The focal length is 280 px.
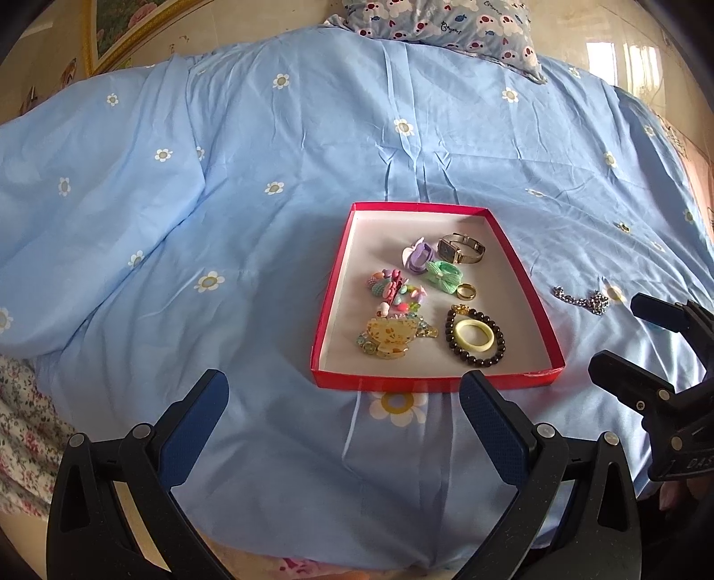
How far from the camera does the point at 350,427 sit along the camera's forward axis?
0.649 feet

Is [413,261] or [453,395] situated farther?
[413,261]

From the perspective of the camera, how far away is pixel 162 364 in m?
0.274

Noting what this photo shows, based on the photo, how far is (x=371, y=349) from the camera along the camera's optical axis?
0.236 meters

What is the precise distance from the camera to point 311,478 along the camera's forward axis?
18.0 cm

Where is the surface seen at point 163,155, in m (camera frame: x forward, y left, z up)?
(0.558, 0.488, 0.375)

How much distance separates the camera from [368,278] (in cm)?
31.2

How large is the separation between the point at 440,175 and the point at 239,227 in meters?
0.433

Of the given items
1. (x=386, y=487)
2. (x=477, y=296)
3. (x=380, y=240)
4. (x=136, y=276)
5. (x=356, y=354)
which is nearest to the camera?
(x=386, y=487)

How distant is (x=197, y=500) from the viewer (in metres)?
0.163

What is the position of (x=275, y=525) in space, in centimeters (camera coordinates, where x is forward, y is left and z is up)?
(15.0, 5.3, -17.8)

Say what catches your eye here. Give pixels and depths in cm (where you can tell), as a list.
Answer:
- patterned pillow (446, 26)
- red tray (338, 285): 30.2 cm
- dark bead bracelet (475, 341)
- gold watch (462, 248)
- floral cloth (22, 428)
- silver chain (580, 301)

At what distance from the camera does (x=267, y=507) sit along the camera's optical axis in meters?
0.163

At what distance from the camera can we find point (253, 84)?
0.537 metres

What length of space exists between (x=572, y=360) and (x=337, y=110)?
641 mm

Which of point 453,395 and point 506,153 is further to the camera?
point 506,153

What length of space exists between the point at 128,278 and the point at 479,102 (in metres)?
0.881
